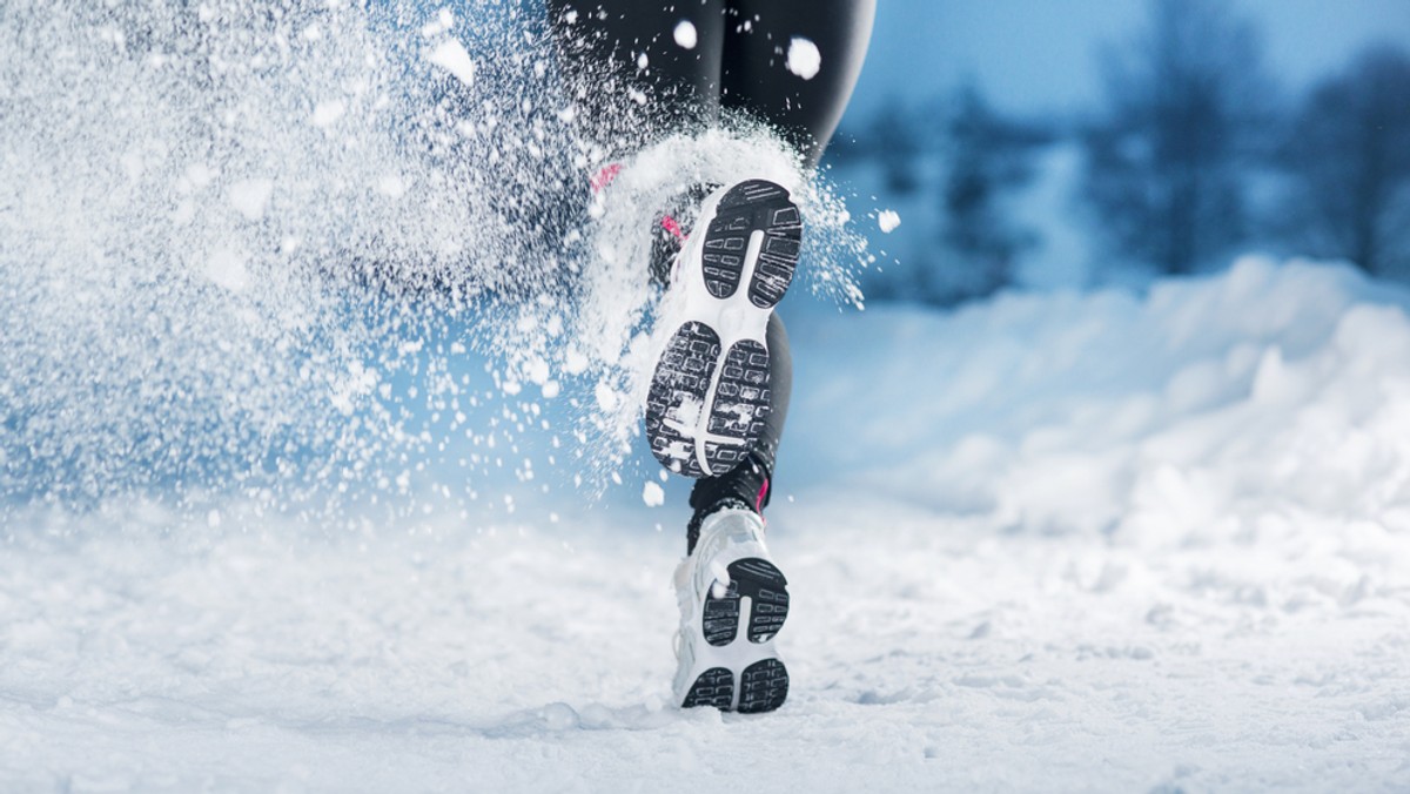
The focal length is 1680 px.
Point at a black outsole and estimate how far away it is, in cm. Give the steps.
Location: (705, 345)
Edges: (685, 476), (770, 182)
Apparent size = √((770 - 685)² + (476 - 182)²) = 306 px
True size ≈ 25.5 cm
Depth = focal length · true size / apparent size = 1680 · 25.5 / 306 = 140.0 cm
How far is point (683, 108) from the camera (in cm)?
148.0
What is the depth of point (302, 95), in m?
1.865
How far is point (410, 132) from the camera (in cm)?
187.2
